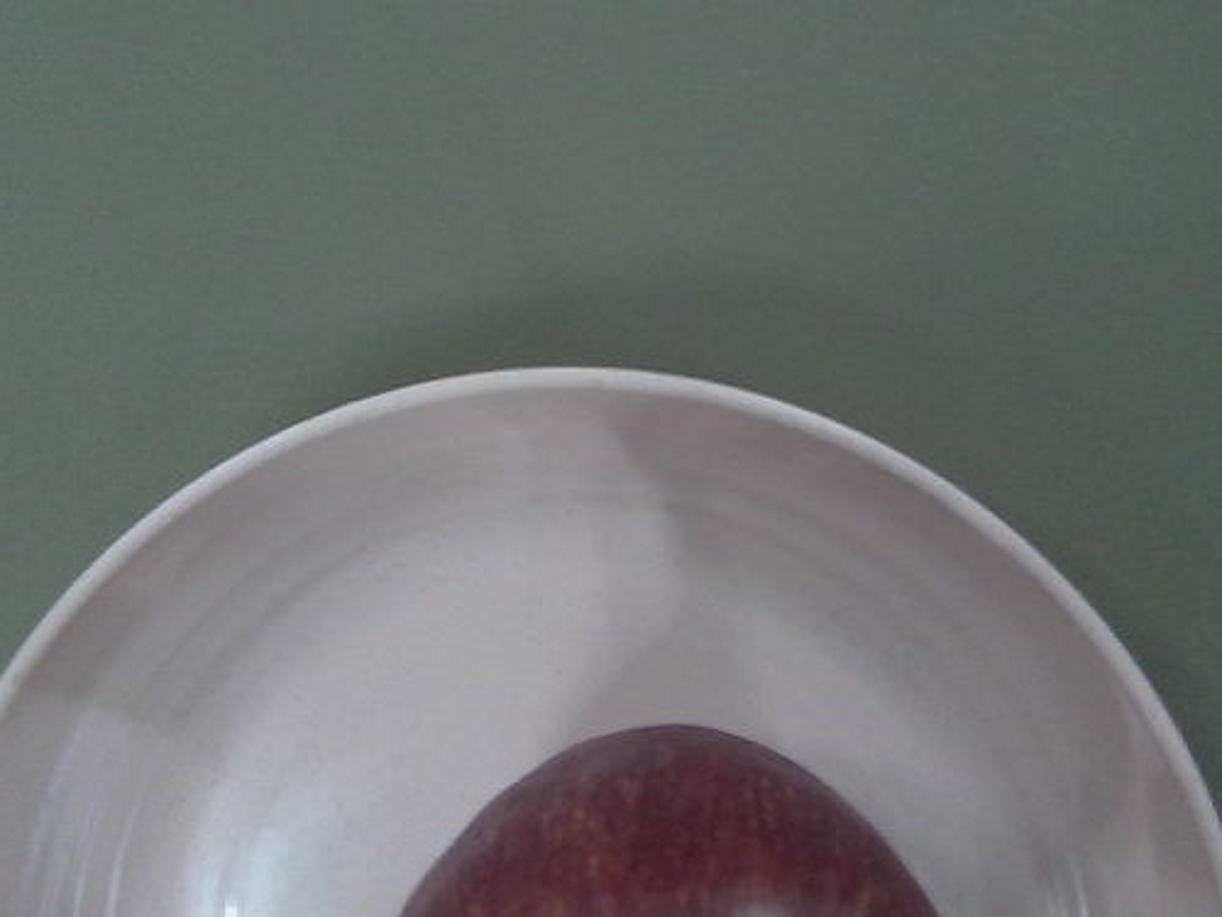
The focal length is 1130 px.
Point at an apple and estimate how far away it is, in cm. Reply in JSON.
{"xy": [661, 849], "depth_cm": 13.6}
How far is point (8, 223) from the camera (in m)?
0.202
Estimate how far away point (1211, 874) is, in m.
0.167
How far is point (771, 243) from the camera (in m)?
0.196
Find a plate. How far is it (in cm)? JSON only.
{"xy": [450, 580], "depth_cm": 19.1}
